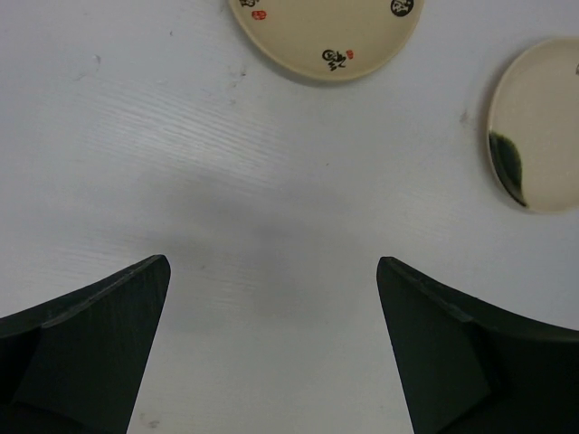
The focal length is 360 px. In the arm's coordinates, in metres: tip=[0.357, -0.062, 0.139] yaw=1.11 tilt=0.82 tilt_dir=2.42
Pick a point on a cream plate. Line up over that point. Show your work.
Cream plate: at (324, 40)
Spot straight below the gripper: (235, 229)
Error right in the picture ~ 0.065 m
Error up in the picture ~ 0.142 m
Picture right, in the arm's axes = (cos(yaw), sin(yaw)) = (cos(1.11), sin(1.11)) = (0.445, 0.896)
Picture up, in the arm's axes = (-sin(yaw), cos(yaw)) = (-0.896, 0.445)
Move = error right * picture right + error up * picture up = 0.065 * (0.445, 0.896) + 0.142 * (-0.896, 0.445) = (-0.098, 0.121) m
Target = tip + move = (0.357, -0.062) + (-0.098, 0.121) = (0.259, 0.059) m
Distance to move = sqrt((-0.098)**2 + 0.121**2) = 0.156 m
Lined up already (within 0.02 m)? 0.156 >= 0.02, so no
